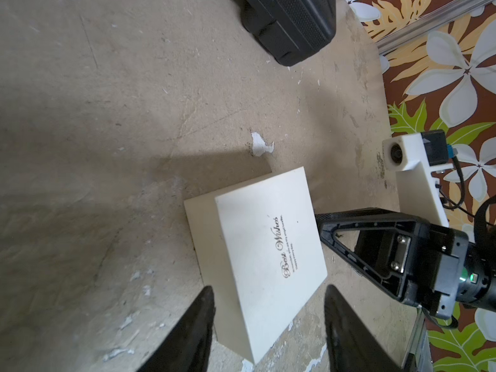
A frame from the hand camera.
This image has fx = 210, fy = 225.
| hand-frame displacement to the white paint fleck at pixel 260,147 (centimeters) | 1.1 left, 2.2 up, 12.5 forward |
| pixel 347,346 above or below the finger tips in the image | below |
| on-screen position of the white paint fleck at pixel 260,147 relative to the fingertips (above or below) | above |
